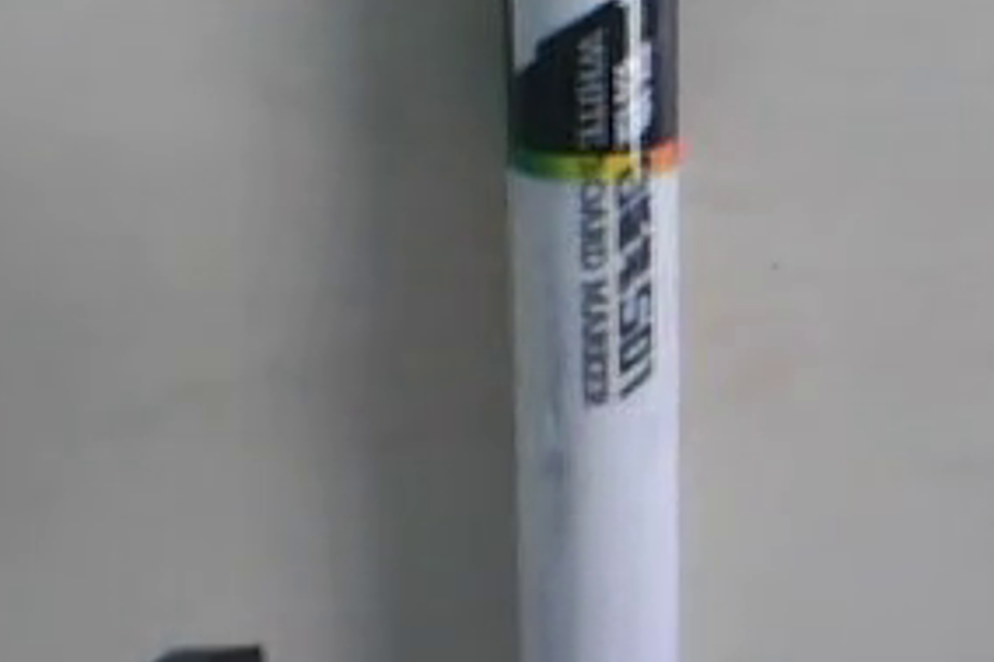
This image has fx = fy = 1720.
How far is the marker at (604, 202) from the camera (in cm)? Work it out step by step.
Real size: about 1.4 cm
Edges: (509, 205), (677, 201)
Apparent size = sqrt((677 - 509)^2 + (205 - 201)^2) = 168 px
Depth = focal length * real size / apparent size = 1720 * 1.4 / 168 = 14.3 cm
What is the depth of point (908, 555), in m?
0.175
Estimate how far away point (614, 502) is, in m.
0.154
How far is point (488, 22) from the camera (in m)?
0.153
